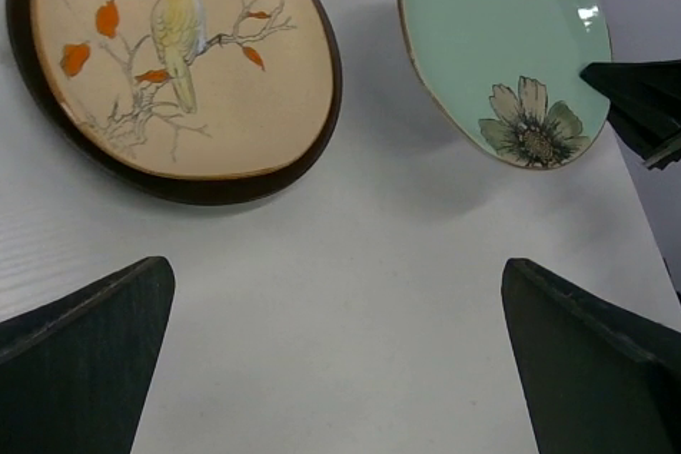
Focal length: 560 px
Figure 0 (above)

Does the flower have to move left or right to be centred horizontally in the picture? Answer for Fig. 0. left
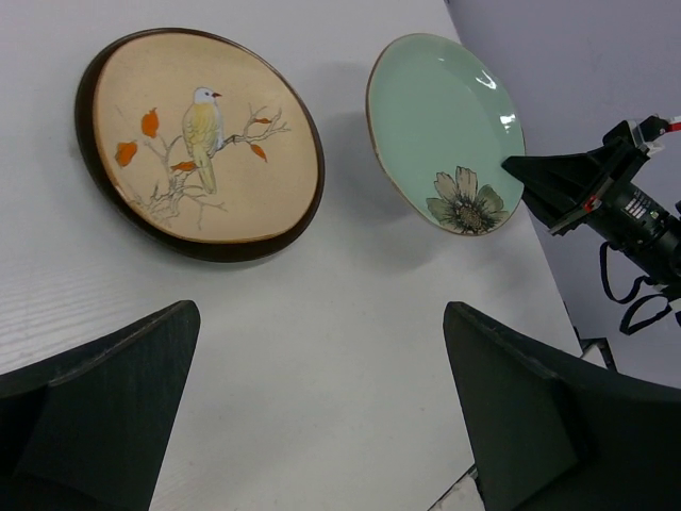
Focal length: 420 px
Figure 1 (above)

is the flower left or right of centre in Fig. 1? right
